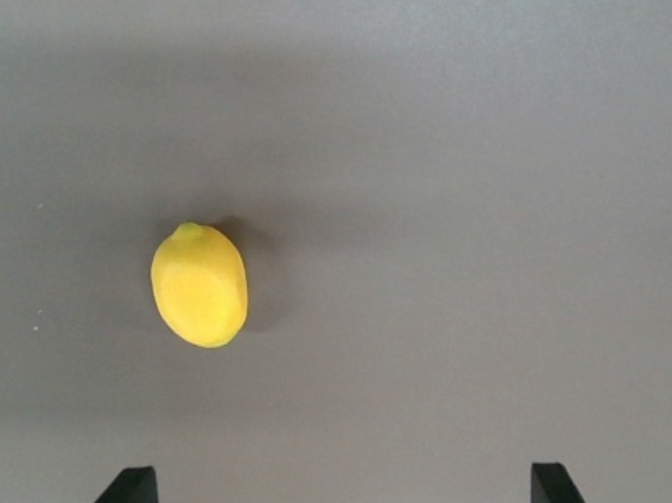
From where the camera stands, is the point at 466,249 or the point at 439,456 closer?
the point at 466,249

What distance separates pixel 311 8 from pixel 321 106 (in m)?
0.064

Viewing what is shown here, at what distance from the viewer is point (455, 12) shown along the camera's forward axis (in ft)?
1.355

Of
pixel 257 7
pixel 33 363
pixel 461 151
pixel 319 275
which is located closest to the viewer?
pixel 257 7

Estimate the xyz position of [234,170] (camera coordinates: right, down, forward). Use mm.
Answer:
(-71, -57, 455)

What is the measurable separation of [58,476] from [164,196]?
0.265 metres

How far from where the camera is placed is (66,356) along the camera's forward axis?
0.508 metres

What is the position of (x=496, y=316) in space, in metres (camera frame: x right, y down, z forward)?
(0.125, 0.050, 0.487)

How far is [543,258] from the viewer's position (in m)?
0.470

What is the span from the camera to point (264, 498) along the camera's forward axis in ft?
1.804

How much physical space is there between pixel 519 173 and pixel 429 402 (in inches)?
7.86

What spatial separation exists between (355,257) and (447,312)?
8.5cm

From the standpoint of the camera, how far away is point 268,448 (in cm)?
53.2

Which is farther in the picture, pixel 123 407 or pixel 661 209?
pixel 123 407

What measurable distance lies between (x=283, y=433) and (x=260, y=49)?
0.994ft

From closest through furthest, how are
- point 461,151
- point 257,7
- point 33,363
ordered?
point 257,7 < point 461,151 < point 33,363

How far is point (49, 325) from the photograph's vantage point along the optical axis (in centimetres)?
50.0

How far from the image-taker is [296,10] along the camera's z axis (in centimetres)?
41.6

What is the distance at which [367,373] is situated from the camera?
1.663ft

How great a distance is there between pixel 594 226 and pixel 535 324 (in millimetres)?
89

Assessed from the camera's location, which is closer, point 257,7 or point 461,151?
point 257,7

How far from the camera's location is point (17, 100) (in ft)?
1.451

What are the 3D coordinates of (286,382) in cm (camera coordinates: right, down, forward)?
(-3.8, 10.5, 51.2)
